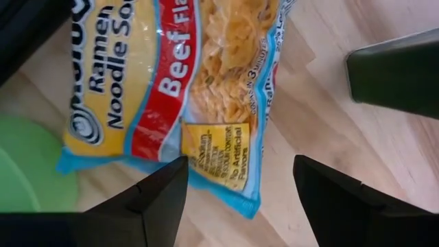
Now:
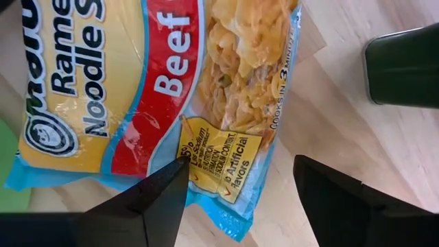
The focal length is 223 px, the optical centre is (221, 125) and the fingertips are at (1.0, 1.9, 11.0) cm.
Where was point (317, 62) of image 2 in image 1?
[309, 72]
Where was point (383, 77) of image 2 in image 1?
[362, 80]
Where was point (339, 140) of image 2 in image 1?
[329, 133]
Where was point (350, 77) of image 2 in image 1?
[335, 82]
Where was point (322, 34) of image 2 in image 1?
[312, 49]
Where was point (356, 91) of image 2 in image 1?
[341, 93]
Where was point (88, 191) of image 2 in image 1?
[114, 175]
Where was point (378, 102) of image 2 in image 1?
[358, 101]
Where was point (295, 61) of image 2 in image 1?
[289, 71]
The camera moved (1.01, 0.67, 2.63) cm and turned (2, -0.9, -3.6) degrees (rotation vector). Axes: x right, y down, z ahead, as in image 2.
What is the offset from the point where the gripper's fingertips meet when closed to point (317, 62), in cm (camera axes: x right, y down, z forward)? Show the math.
Same point in image 1: (309, 72)
Lens distortion: small
Corrected for the turn = (309, 72) rotated by (-2, 0.9, 3.6) degrees = (315, 86)
Shift in y = 86 - 62 = 24 px
Pixels from centre = 86 - 125 = -39 px
Depth = (focal length * move down - pixels from centre * move ahead) / shift = (223 * 0.67 - (-39) * 2.63) / 24 = (149.41 - (-102.57)) / 24 = 251.98 / 24 = 10.5 cm
Right of the camera = (x - centre x) * depth / focal length = (317 - 221) * 10.5 / 223 = 4.5 cm
Down from the camera = (y - centre y) * depth / focal length = (62 - 125) * 10.5 / 223 = -3.0 cm
Offset = (right, down, depth) - fingertips = (4.5, -3.0, 10.5) - (1.0, 1.9, 11.0) = (3.5, -4.9, -0.5) cm
Between the fingers? no
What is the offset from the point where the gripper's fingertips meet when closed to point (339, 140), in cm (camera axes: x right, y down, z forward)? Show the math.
Same point in image 1: (329, 133)
Lens distortion: small
Corrected for the turn = (329, 133) rotated by (-2, 0.9, 3.6) degrees = (333, 148)
Shift in y = 148 - 140 = 8 px, too small to triangulate
Depth: about 11.8 cm
Right of the camera = (x - centre x) * depth / focal length = (339 - 221) * 11.8 / 223 = 6.2 cm
Down from the camera = (y - centre y) * depth / focal length = (140 - 125) * 11.8 / 223 = 0.8 cm
Offset = (right, down, depth) - fingertips = (6.2, 0.8, 11.8) - (1.0, 1.9, 11.0) = (5.2, -1.1, 0.8) cm
Between the fingers? no
